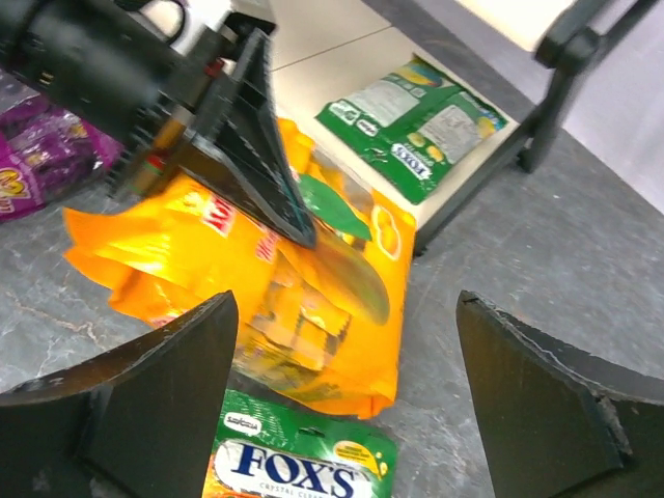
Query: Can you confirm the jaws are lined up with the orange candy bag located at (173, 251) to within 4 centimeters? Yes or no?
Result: no
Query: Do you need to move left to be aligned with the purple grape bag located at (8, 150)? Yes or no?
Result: yes
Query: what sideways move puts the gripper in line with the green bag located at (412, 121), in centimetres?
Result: right: 6.2 centimeters
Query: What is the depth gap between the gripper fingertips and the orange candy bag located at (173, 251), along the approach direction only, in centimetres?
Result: approx. 3.8 centimeters
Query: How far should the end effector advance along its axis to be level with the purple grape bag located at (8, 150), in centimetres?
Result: approx. 15.8 centimeters
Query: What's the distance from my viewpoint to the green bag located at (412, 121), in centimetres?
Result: approx. 44.0 centimeters
